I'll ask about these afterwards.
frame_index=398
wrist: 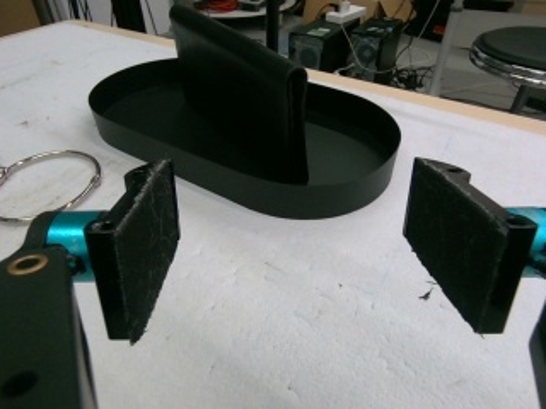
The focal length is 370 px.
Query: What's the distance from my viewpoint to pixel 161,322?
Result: ~19.4 cm
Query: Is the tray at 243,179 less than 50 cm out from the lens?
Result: yes
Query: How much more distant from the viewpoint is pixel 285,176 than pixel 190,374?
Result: ~9.5 cm
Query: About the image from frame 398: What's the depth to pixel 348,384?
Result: ~17.0 cm
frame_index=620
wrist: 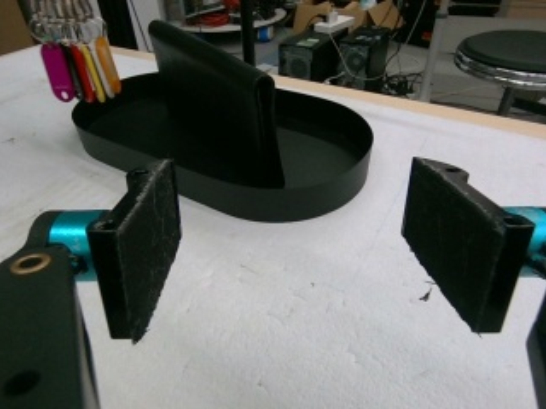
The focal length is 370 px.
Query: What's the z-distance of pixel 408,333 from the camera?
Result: ~19.1 cm
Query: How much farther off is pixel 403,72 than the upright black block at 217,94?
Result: ~188.2 cm
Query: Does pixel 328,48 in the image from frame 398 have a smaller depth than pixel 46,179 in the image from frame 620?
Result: no
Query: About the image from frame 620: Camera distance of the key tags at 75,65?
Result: ~29.3 cm
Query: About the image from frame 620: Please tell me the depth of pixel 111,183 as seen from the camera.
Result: ~30.5 cm
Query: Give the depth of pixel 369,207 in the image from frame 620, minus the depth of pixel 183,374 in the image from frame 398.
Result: 9.8 cm
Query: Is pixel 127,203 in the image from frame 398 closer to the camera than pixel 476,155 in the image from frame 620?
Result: yes
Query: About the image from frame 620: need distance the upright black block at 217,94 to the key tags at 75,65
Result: ~12.4 cm
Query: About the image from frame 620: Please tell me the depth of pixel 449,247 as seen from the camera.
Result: ~9.3 cm
